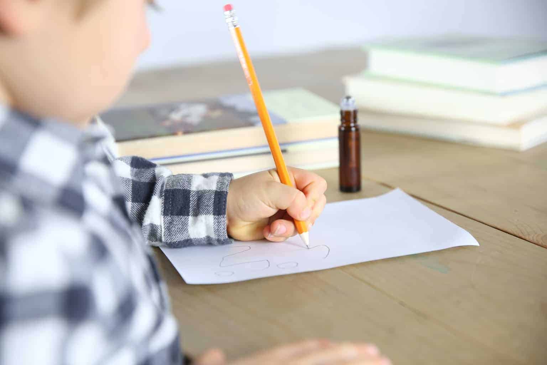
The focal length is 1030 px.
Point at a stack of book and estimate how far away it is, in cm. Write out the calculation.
Pixel: (230, 132)
Edges: (114, 134), (337, 130)
Size in the image = √((337 − 114)² + (134 − 130)²) = 223 px
Real size ≈ 19.7 cm
Distance from the camera = focal length × real size ÷ size in the image = 1030 × 19.7 ÷ 223 = 91.0 cm
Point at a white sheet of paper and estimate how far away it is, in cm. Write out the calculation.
Pixel: (327, 241)
Edges: (176, 270), (468, 232)
Size in the image = √((468 − 176)² + (270 − 232)²) = 294 px
Real size ≈ 21.4 cm
Distance from the camera = focal length × real size ÷ size in the image = 1030 × 21.4 ÷ 294 = 75.0 cm
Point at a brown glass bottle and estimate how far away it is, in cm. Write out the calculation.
Pixel: (349, 147)
Edges: (348, 96), (350, 191)
Size in the image = √((350 − 348)² + (191 − 96)²) = 95 px
Real size ≈ 7.9 cm
Distance from the camera = focal length × real size ÷ size in the image = 1030 × 7.9 ÷ 95 = 85.7 cm
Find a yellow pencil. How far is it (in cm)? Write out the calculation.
Pixel: (262, 107)
Edges: (226, 5), (308, 247)
Size in the image = √((308 − 226)² + (247 − 5)²) = 256 px
Real size ≈ 19.0 cm
Distance from the camera = focal length × real size ÷ size in the image = 1030 × 19.0 ÷ 256 = 76.4 cm
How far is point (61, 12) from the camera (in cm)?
57.4
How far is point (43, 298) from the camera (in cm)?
54.4
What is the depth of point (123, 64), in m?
0.612
